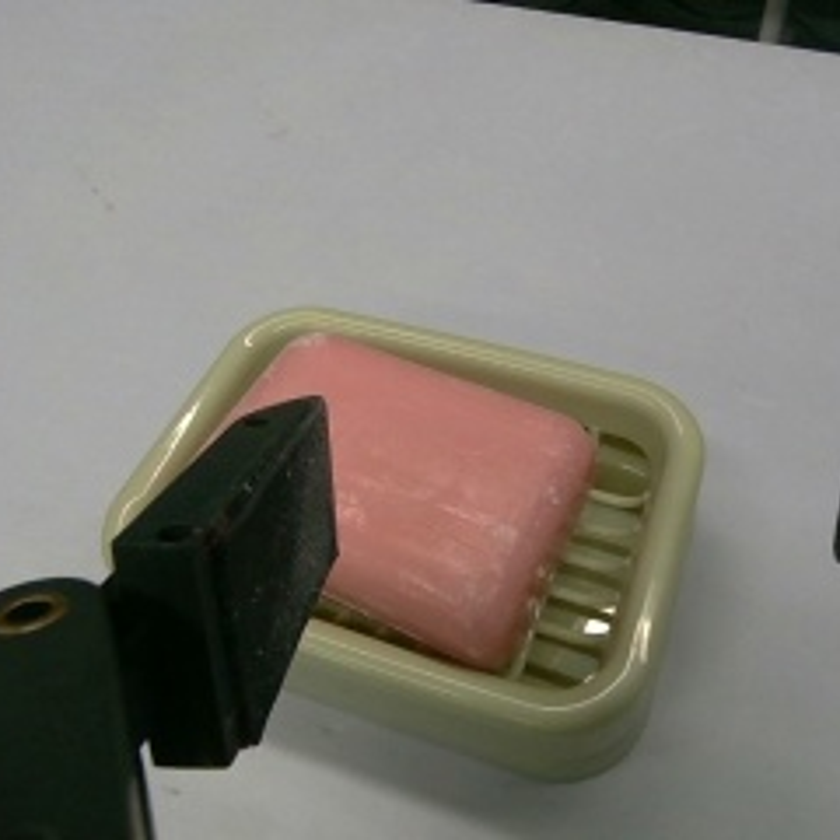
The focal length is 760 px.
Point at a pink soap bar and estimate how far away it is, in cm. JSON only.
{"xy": [460, 463], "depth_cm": 15.4}
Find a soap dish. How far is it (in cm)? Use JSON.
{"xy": [547, 719], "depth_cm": 13.7}
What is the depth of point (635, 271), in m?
0.25
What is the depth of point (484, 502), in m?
0.15
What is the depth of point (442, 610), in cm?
14.1
